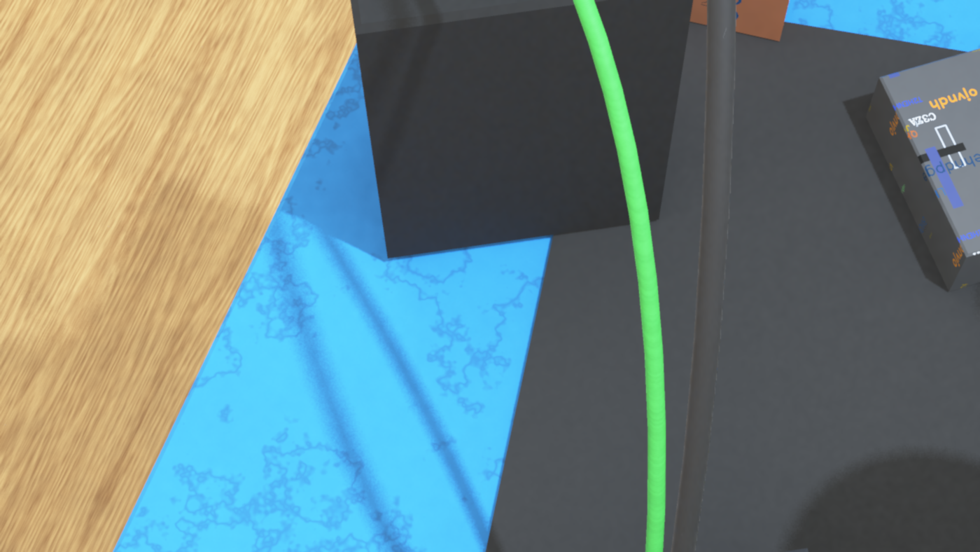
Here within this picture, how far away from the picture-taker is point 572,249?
0.642 meters

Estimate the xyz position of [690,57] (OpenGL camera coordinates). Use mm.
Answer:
(75, 81, -675)

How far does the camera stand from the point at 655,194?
626 mm

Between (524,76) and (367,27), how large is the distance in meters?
0.057

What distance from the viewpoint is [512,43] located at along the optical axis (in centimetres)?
52.7

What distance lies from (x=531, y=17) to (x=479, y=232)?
0.131m

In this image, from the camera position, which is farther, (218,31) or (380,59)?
(218,31)

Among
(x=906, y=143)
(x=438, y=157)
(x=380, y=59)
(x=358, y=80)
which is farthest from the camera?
(x=358, y=80)

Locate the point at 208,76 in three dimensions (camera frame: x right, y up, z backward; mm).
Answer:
(-248, 176, -1602)

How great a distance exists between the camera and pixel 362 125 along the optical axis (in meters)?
0.667

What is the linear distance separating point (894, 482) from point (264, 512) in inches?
8.25

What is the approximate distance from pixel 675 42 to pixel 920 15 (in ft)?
0.600

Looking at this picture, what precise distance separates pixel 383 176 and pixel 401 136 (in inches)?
0.96

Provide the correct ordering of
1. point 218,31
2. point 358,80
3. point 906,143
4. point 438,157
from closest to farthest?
point 438,157 < point 906,143 < point 358,80 < point 218,31

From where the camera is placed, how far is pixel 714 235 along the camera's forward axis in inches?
14.46

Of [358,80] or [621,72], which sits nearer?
[621,72]

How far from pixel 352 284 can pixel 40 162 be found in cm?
99.2

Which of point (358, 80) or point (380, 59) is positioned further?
point (358, 80)

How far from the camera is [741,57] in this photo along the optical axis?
2.215 feet

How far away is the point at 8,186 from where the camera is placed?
1.557m

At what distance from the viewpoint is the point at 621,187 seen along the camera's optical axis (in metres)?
0.618

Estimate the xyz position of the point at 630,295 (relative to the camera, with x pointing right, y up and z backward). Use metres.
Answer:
(0.049, -0.007, -0.634)

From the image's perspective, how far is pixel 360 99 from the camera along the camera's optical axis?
672mm
